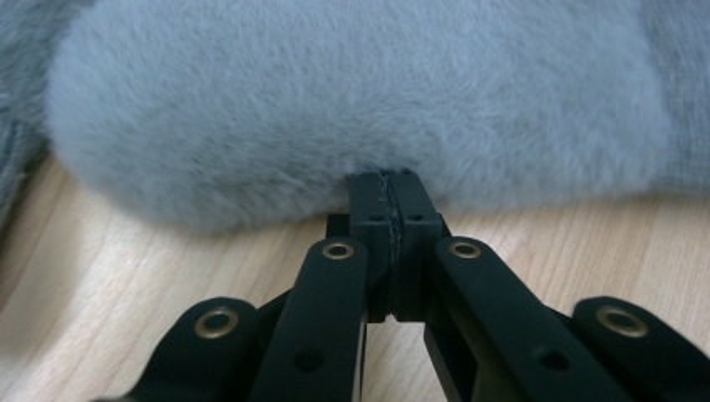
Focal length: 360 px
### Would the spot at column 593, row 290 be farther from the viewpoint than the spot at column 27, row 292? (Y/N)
Y

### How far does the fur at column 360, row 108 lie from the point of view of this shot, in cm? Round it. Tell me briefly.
The depth is 10 cm.

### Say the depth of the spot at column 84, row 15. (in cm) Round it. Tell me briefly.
The spot at column 84, row 15 sits about 9 cm away.

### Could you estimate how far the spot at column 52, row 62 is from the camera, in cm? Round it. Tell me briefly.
Maybe 9 cm.

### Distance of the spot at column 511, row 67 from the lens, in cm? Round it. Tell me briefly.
It's roughly 11 cm from the lens.

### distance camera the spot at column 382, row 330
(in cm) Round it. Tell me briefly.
Approximately 11 cm.

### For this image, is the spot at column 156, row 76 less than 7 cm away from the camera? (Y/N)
N

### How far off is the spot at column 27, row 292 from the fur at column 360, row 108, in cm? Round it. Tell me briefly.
That's roughly 10 cm.

